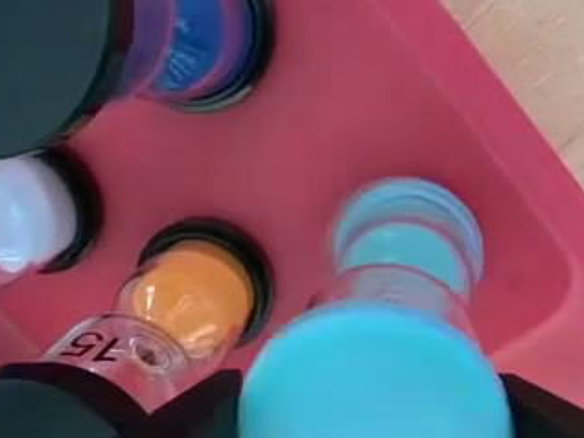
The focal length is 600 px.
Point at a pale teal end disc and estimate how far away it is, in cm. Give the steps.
Position in the image: (373, 398)
Edge pixels: (240, 422), (509, 422)
Size in the image = 509 - 240 = 269 px
True size: about 4.1 cm
Depth = focal length * true size / size in the image = 600 * 4.1 / 269 = 9.1 cm
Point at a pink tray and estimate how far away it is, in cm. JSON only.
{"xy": [382, 102], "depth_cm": 17.1}
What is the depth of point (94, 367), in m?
0.113
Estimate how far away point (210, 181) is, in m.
0.187
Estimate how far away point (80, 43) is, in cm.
7.7
